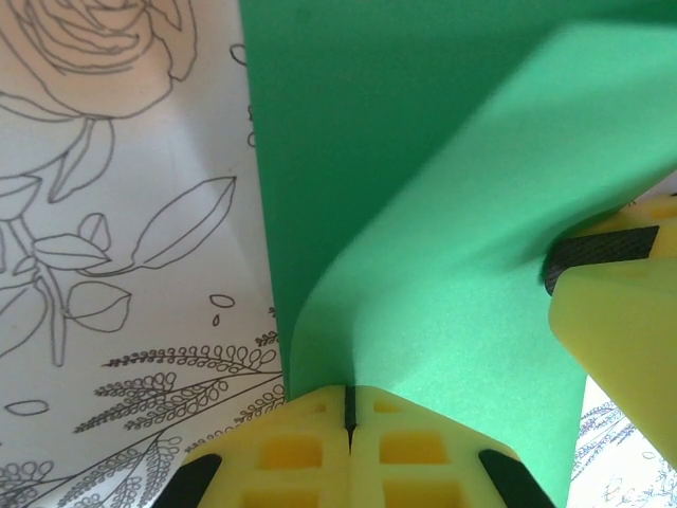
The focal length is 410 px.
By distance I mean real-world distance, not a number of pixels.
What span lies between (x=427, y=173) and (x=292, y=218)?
0.092 feet

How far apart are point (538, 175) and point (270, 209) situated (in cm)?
6.0

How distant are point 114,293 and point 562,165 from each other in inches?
3.71

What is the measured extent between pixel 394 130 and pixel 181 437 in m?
0.071

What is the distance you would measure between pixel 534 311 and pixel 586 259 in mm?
19

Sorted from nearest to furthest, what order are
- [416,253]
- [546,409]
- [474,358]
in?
1. [416,253]
2. [474,358]
3. [546,409]

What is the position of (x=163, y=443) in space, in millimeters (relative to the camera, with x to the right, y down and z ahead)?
(-35, 37, 79)

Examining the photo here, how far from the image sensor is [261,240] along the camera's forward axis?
0.072 m

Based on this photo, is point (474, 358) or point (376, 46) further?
point (474, 358)

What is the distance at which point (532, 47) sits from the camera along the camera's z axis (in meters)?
0.079

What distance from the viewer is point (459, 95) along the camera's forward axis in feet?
0.252

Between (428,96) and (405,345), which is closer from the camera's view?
(428,96)

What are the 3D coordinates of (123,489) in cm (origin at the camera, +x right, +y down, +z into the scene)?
(-4.3, 4.6, 7.9)

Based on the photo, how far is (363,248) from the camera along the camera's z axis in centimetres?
8.0

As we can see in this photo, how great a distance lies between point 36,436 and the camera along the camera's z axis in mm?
69

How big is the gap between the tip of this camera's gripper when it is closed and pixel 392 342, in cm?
1.7

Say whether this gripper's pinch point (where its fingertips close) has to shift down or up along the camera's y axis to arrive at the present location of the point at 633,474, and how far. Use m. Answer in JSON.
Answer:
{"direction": "down", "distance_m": 0.064}

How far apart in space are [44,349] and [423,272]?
7.0 centimetres

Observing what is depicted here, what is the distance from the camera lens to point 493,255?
3.75 inches

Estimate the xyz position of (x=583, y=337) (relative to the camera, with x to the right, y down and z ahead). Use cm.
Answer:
(4.9, 1.7, 8.3)

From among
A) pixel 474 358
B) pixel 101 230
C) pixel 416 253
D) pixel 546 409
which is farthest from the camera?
pixel 546 409

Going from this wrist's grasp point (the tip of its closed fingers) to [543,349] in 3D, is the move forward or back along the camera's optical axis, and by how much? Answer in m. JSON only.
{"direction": "forward", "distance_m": 0.024}

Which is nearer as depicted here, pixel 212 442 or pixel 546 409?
pixel 212 442

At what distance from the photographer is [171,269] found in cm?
6.8

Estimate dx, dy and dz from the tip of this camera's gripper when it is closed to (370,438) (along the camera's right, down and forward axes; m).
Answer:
(0.003, -0.004, -0.026)

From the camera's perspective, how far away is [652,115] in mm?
100

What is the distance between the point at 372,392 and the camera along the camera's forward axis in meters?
0.086
